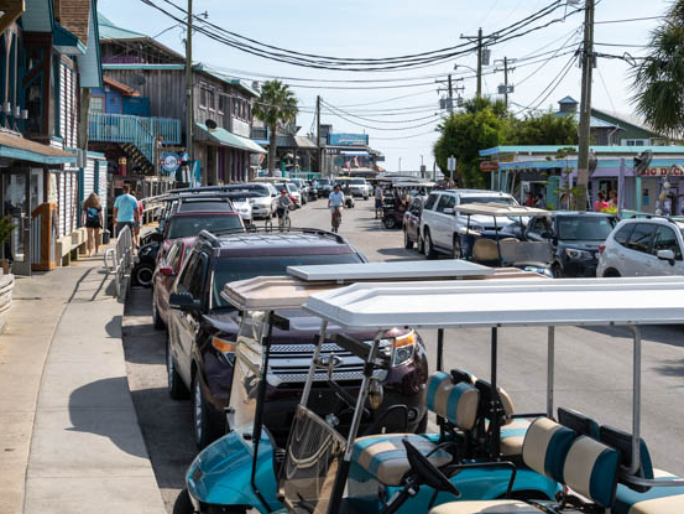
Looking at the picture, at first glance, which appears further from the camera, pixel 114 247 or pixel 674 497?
pixel 114 247

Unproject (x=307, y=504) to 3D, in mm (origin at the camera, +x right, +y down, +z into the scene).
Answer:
(-170, 1208, 5463)

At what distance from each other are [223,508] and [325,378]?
1.62m

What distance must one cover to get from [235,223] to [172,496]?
13208 millimetres

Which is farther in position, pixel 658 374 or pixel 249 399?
pixel 658 374

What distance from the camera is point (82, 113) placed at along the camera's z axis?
34.0 metres

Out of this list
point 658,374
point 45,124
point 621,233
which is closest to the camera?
point 658,374

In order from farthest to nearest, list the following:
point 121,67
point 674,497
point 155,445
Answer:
1. point 121,67
2. point 155,445
3. point 674,497

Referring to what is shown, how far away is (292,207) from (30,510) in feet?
178

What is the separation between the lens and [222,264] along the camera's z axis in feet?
36.4

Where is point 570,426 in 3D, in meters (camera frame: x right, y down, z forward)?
(1.18, 0.87, 5.79)

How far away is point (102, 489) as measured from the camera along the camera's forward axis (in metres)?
8.55

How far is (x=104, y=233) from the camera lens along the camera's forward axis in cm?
3676

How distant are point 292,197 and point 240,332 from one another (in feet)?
181

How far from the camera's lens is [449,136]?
67772mm

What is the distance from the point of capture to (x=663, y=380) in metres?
13.7

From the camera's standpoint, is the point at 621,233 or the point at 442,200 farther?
the point at 442,200

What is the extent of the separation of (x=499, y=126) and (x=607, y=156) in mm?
17708

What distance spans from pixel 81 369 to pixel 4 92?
13.2 metres

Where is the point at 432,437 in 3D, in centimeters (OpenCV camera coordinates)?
(53, 106, 659)

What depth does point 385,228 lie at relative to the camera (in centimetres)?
4991

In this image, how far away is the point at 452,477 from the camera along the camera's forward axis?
5.85 m

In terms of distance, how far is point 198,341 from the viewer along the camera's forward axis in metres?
10.3
